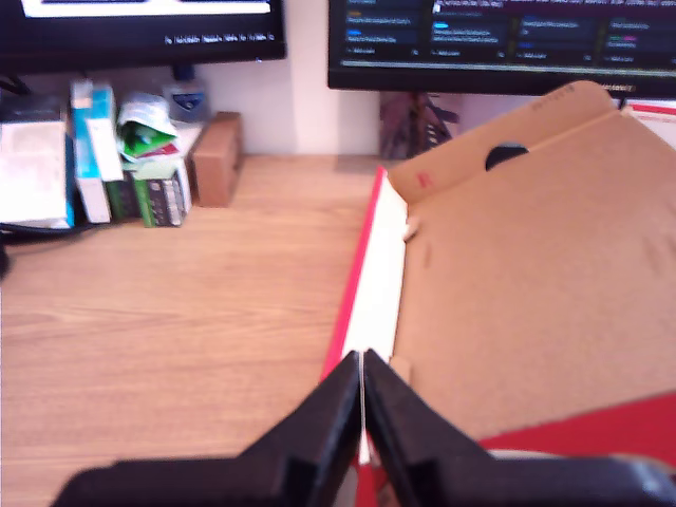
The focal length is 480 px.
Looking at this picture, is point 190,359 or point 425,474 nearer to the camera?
point 425,474

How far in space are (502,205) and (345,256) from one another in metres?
0.135

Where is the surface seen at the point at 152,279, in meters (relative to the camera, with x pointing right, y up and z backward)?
(-0.156, -0.013, -0.379)

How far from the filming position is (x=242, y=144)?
600 millimetres

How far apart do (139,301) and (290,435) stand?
11.99 inches

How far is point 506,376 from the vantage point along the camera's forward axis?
0.229 m

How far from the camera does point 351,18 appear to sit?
1.458ft

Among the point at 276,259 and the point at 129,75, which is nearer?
the point at 276,259

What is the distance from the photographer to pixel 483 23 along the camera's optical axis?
0.439 m

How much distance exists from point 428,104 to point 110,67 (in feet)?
1.157

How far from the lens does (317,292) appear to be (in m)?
0.369

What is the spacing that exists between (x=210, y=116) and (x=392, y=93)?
225 millimetres

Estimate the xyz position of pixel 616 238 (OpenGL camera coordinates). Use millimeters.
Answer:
(149, 14, -268)

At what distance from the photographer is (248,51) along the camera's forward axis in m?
0.500

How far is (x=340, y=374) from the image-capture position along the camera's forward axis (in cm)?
11.3

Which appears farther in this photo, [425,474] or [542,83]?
[542,83]

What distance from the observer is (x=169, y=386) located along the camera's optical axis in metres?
0.286

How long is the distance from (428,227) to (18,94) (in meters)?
0.431

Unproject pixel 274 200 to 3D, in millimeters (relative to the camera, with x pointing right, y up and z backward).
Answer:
(-81, 68, -508)

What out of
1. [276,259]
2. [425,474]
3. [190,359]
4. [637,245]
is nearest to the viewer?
[425,474]

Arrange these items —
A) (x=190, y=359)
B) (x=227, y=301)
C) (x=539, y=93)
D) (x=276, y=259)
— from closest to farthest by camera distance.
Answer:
(x=190, y=359) < (x=227, y=301) < (x=276, y=259) < (x=539, y=93)

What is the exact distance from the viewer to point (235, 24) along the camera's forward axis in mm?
483

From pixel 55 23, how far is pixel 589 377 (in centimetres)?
49.8
